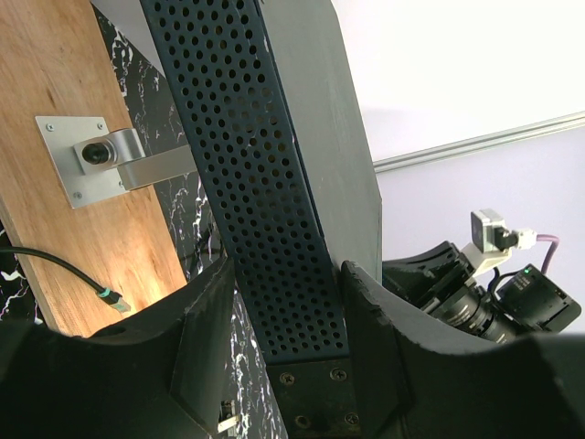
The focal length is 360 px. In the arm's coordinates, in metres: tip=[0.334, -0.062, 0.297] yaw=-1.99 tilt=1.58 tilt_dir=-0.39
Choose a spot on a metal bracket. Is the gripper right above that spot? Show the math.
Metal bracket: pixel (101, 164)
Going straight down, the gripper lands at: (289, 268)
Error right in the image ≈ 0.045 m (as if seen from straight overhead; perspective puts the point's pixel left of the landing spot)
Error up in the image ≈ 0.224 m
Image right, in the arm's axes = (cos(yaw), sin(yaw)) = (cos(-1.99), sin(-1.99)) = (-0.407, -0.913)
Image up, in the arm's axes = (-sin(yaw), cos(yaw)) = (0.913, -0.407)
Move = error right × image right + error up × image up = 0.045 × (-0.407, -0.913) + 0.224 × (0.913, -0.407) = (0.186, -0.132) m
Target = tip + move = (0.334, -0.062) + (0.186, -0.132) = (0.520, -0.194) m
Length of the move = √(0.186² + (-0.132)²) = 0.228 m
Lined up (within 0.02 m)? 0.228 ≥ 0.02, so no
